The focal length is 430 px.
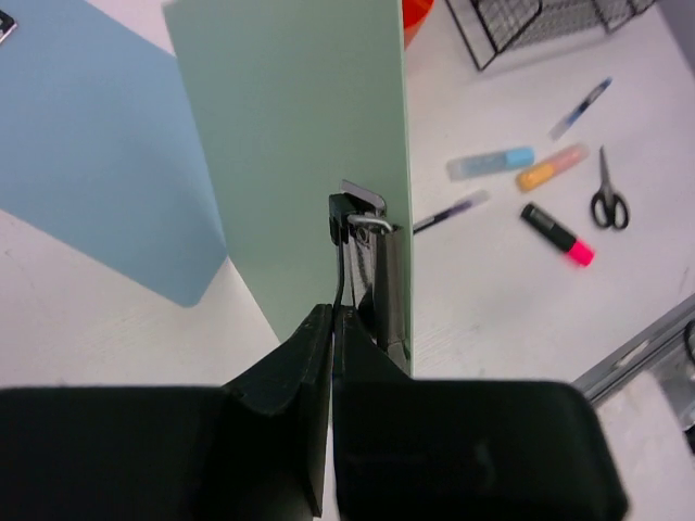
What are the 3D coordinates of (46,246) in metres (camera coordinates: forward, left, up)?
(0.380, 0.276, 0.017)

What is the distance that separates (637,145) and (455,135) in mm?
289

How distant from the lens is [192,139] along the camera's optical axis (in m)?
0.430

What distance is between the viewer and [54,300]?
0.376 meters

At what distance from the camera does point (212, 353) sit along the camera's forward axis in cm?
40.4

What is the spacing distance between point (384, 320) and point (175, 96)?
408 millimetres

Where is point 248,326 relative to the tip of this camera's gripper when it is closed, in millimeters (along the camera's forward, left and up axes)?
(267, 95, -43)

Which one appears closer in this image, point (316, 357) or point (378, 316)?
point (316, 357)

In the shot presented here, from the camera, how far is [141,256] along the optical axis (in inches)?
15.78

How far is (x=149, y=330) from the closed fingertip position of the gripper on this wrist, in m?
0.307

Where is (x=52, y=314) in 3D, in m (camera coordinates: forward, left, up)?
(0.374, 0.266, -0.043)

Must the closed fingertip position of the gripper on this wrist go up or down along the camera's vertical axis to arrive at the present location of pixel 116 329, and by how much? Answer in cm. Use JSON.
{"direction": "down", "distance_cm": 4.2}

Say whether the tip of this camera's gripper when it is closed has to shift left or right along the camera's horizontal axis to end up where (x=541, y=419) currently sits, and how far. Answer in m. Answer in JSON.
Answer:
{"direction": "right", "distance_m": 0.020}

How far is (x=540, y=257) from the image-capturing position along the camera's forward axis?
51.9 cm

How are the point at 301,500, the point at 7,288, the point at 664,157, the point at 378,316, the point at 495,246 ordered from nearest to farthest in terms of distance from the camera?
the point at 301,500 → the point at 378,316 → the point at 7,288 → the point at 495,246 → the point at 664,157

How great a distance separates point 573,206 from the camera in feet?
1.789

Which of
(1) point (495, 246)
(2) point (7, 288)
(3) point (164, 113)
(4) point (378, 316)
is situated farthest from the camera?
(1) point (495, 246)

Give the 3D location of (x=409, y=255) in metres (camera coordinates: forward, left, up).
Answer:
(0.117, -0.016, 0.003)

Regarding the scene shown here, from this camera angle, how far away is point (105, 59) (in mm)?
419

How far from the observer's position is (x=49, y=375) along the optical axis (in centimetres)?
36.6

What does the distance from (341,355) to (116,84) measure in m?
0.445

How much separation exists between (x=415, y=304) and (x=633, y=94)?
1.528 ft

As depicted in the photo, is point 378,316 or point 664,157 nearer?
point 378,316

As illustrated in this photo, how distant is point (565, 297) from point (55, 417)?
56.7cm

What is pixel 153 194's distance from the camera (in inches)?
16.22

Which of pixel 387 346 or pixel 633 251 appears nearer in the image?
pixel 387 346

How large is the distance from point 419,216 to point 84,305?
349 mm
